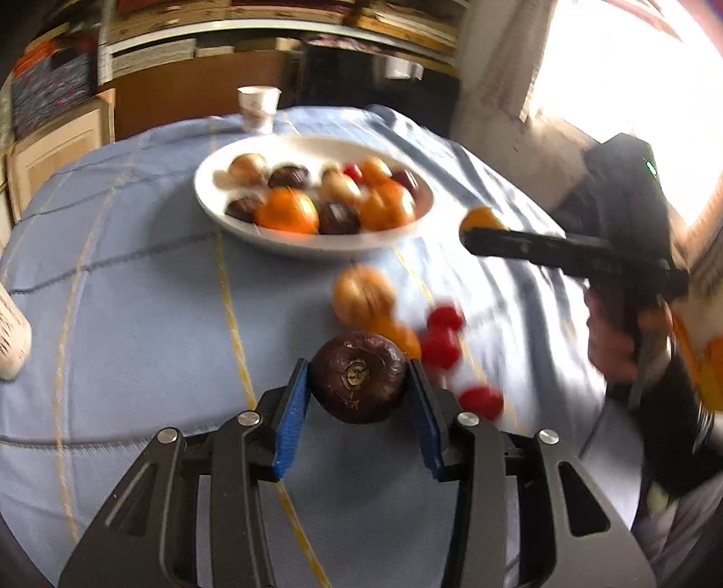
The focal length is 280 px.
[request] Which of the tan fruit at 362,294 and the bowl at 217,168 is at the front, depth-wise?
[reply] tan fruit
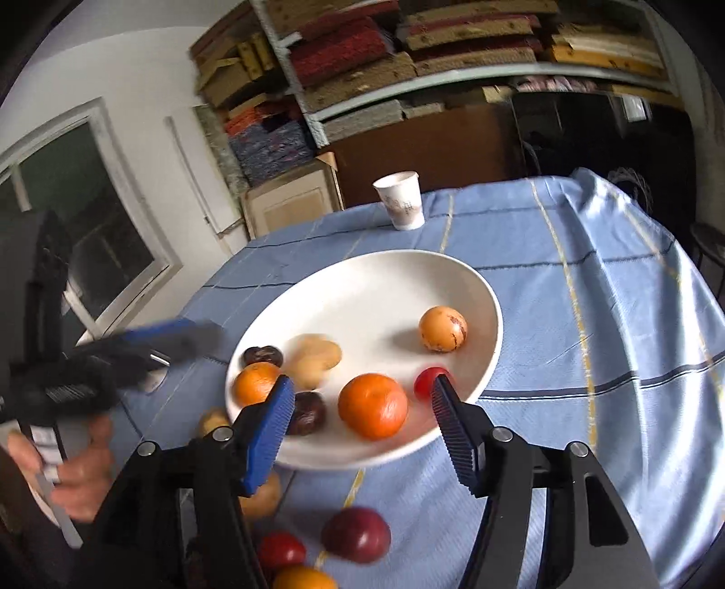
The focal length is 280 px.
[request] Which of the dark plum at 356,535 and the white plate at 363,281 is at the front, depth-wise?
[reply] dark plum
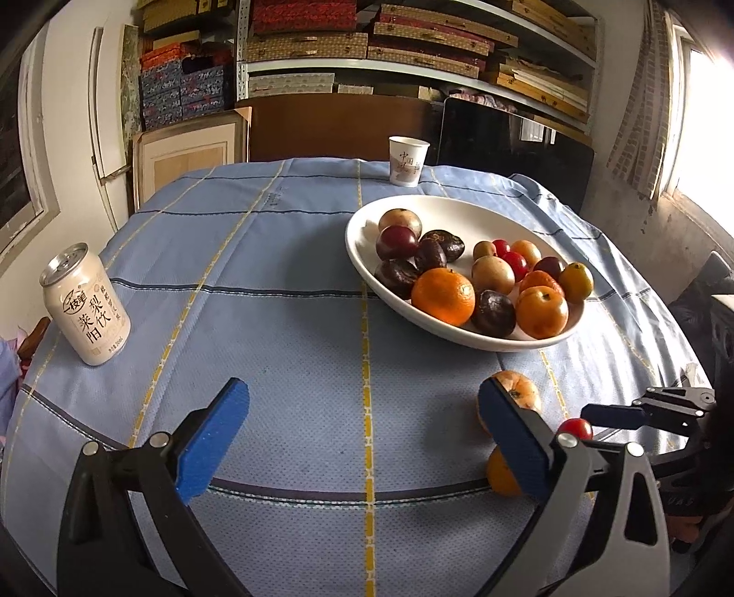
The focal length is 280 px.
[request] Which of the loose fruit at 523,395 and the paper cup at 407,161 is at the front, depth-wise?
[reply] loose fruit
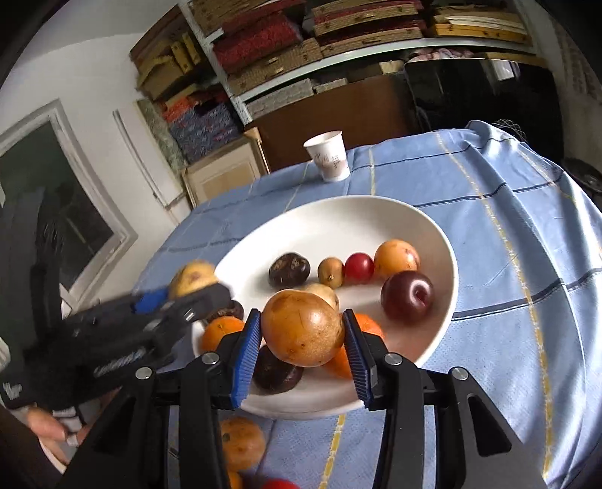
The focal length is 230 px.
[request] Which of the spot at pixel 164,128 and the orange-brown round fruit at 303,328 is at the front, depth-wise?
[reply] orange-brown round fruit at 303,328
